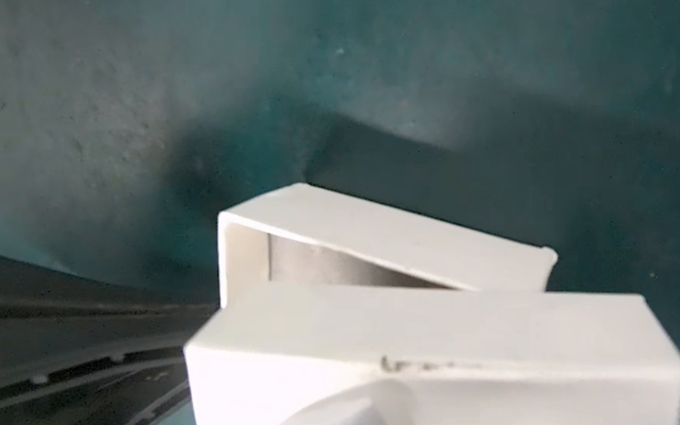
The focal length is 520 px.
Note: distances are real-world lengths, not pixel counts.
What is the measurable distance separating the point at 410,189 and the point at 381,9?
0.133ft

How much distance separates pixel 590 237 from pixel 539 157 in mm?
21

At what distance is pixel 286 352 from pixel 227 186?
9.7 cm

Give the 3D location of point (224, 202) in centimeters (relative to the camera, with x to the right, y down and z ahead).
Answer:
(-3.3, -0.2, 16.5)

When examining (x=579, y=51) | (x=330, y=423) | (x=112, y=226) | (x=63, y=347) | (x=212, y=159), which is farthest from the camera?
(x=112, y=226)

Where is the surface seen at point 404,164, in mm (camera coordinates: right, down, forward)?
(18, -11, 131)

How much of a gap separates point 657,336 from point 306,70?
0.336 feet

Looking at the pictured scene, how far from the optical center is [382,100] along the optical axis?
0.427 feet

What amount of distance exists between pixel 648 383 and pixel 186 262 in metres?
0.149

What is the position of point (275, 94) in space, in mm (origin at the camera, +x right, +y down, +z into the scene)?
(-16, -29, 146)

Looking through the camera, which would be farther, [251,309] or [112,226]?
[112,226]

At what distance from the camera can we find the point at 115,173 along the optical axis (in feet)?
0.609

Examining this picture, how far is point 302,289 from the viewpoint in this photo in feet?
0.292

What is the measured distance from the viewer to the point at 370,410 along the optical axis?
0.069 meters

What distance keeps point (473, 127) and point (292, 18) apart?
0.177ft

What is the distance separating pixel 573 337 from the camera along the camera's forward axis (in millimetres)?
69

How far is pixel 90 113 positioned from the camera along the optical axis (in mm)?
184

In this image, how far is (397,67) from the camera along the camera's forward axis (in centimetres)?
12.6

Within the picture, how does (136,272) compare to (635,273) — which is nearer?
(635,273)

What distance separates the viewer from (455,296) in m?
0.082

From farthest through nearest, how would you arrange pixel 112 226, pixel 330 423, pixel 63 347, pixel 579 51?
pixel 112 226 → pixel 63 347 → pixel 579 51 → pixel 330 423

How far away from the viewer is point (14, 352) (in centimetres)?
12.5

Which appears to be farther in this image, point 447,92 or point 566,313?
point 447,92
